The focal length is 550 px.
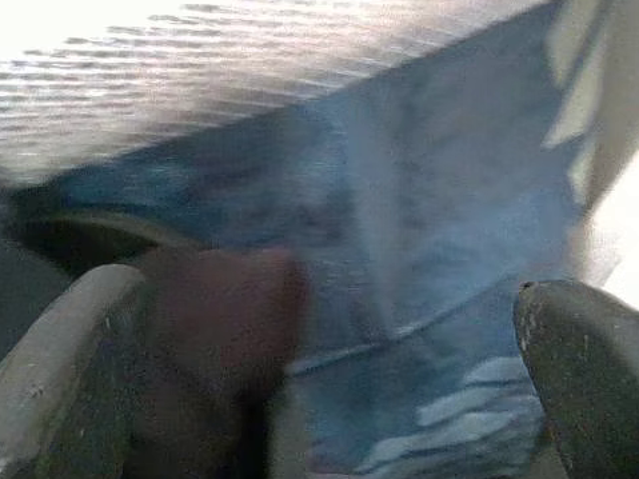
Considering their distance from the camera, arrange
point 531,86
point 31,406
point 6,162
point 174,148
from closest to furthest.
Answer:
point 31,406, point 6,162, point 174,148, point 531,86

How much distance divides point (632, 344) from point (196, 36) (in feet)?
0.62

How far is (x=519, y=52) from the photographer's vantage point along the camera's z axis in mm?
345

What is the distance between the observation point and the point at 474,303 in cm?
44.0

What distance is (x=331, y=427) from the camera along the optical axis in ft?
1.44

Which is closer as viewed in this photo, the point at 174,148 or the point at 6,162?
the point at 6,162

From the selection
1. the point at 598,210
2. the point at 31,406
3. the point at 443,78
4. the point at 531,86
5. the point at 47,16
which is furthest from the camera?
the point at 598,210

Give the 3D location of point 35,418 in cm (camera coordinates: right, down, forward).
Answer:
(-3.1, 2.0, 5.8)

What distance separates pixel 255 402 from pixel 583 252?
498 millimetres

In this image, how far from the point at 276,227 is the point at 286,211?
11 mm

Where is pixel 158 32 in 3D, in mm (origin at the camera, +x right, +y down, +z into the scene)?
(-61, -78, 201)

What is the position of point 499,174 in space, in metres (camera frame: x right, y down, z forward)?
(0.127, -0.047, 0.394)

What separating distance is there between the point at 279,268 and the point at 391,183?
18.1 centimetres

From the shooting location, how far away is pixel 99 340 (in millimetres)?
72

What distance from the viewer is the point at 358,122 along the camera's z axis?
292 mm

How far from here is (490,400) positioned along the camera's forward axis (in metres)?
0.55

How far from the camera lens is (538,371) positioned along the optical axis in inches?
3.81

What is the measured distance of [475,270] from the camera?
421mm

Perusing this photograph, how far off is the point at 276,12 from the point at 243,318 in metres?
0.13

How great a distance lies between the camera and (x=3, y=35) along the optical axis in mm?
177

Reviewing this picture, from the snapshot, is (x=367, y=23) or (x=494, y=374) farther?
(x=494, y=374)

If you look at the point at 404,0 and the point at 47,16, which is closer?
the point at 47,16

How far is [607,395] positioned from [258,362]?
10.4 cm
